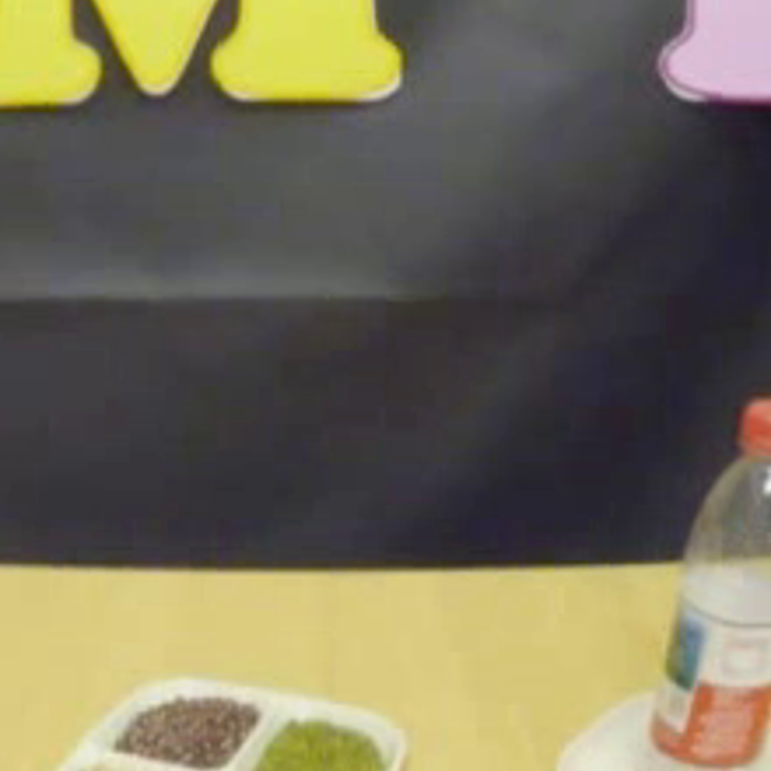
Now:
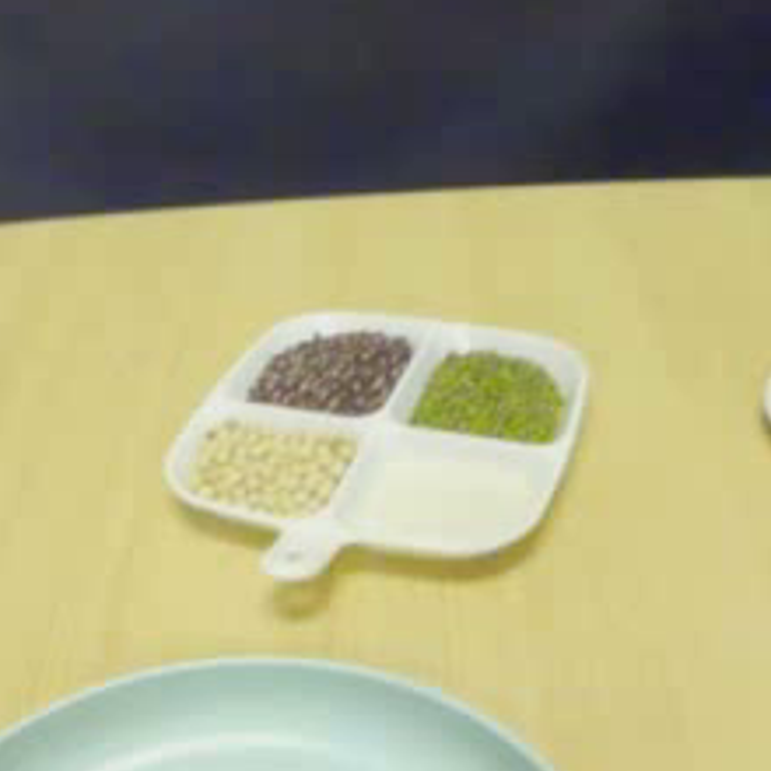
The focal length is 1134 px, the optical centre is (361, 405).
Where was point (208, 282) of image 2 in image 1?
[87, 641]
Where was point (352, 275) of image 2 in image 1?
[213, 647]
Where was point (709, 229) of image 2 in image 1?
[532, 608]
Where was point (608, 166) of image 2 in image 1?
[453, 541]
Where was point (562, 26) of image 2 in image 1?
[420, 413]
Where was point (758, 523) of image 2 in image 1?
out of view
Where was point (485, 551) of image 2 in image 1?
out of view
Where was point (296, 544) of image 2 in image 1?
out of view
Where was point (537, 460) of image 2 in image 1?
out of view
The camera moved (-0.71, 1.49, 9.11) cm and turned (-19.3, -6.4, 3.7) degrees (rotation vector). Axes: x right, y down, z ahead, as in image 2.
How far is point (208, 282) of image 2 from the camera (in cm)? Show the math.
In image 1: (87, 641)
Lens distortion: too large to triangulate
Depth by eye ~ 63.2 cm
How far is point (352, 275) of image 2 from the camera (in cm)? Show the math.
In image 1: (213, 647)
Lens distortion: too large to triangulate
Depth by eye ~ 62.9 cm
